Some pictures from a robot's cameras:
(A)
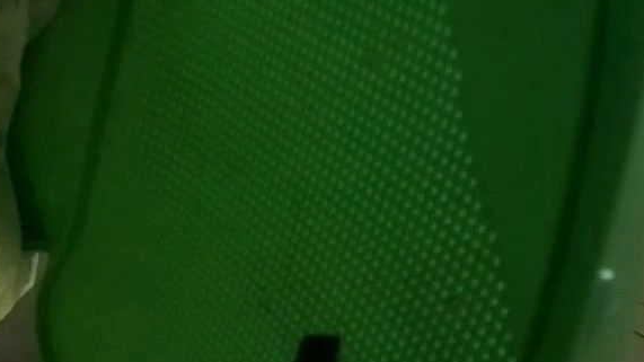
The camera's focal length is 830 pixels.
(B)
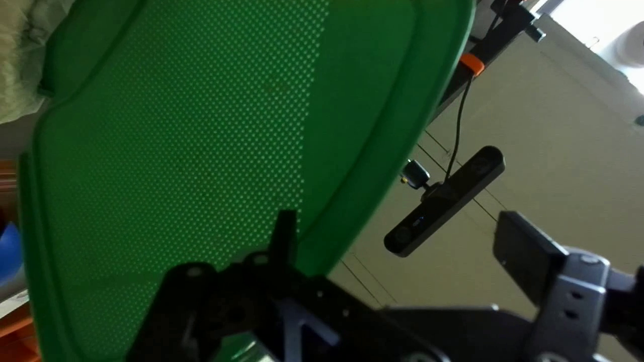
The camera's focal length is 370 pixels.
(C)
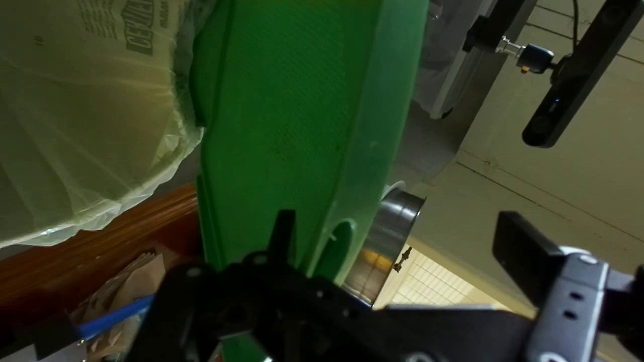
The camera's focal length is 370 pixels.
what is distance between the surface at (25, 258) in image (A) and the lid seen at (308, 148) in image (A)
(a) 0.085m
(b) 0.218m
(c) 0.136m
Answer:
c
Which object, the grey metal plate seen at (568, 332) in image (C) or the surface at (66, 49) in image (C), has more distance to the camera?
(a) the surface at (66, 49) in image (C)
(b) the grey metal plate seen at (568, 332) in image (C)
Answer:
a
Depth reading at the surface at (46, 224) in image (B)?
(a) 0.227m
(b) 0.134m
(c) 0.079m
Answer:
a
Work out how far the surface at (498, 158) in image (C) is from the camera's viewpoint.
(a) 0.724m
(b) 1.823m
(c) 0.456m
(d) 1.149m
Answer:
d
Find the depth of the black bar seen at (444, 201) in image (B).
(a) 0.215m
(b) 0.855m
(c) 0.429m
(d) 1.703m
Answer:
c
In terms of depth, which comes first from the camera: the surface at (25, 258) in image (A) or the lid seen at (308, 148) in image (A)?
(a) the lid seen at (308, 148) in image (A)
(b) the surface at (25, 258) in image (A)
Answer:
a
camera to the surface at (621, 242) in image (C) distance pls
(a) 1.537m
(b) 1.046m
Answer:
b
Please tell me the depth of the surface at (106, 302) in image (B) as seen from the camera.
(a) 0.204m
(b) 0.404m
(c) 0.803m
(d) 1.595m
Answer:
a
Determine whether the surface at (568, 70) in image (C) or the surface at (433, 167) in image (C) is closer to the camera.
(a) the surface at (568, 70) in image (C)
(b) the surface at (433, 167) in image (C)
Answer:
a
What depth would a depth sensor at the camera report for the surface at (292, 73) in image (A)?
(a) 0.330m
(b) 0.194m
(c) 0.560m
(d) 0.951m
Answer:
b
